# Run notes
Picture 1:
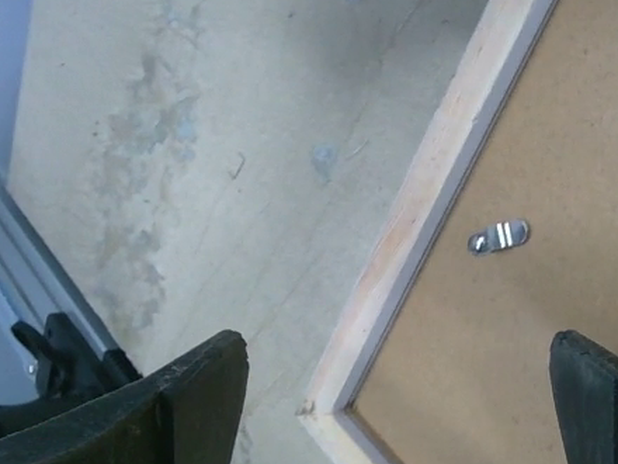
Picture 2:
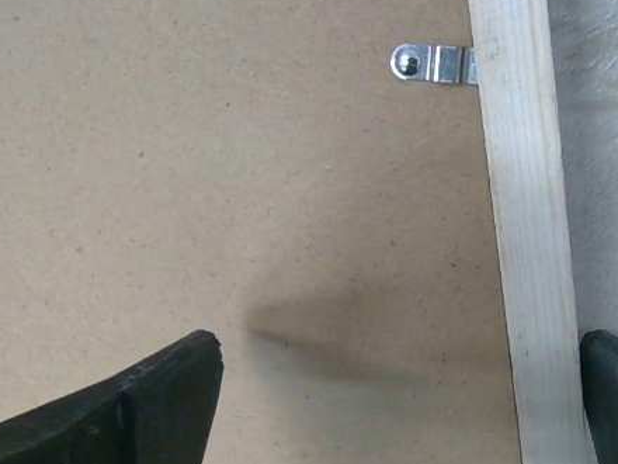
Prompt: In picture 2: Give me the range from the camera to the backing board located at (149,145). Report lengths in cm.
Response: 17.6 centimetres from the camera.

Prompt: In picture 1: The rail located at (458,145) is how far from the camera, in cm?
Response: 18.5 centimetres or so.

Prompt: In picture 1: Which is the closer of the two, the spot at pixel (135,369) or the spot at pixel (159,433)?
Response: It's the spot at pixel (159,433).

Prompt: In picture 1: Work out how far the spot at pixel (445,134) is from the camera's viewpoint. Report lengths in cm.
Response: Approximately 18.9 centimetres.

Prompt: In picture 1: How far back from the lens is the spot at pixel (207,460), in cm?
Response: I'd estimate 12.0 centimetres.

